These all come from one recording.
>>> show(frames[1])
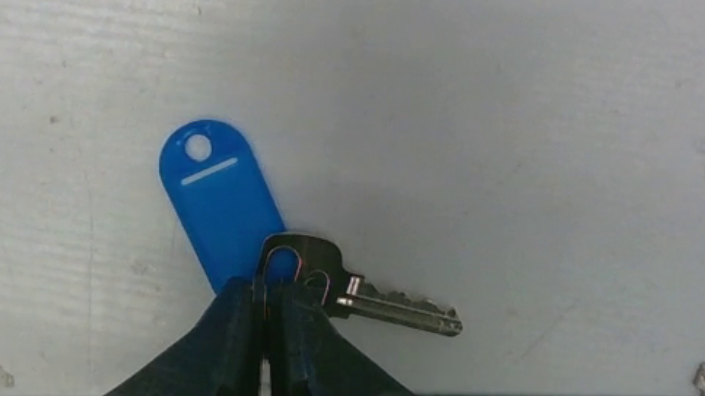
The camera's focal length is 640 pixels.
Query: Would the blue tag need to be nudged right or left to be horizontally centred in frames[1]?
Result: right
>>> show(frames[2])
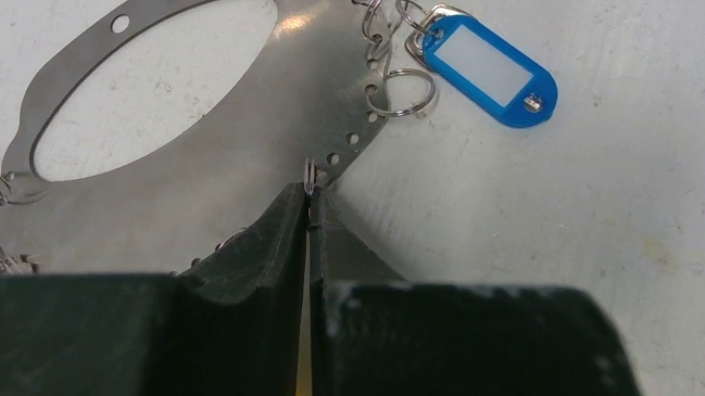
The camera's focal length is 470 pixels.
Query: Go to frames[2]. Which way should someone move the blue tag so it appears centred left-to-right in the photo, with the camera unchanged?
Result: left
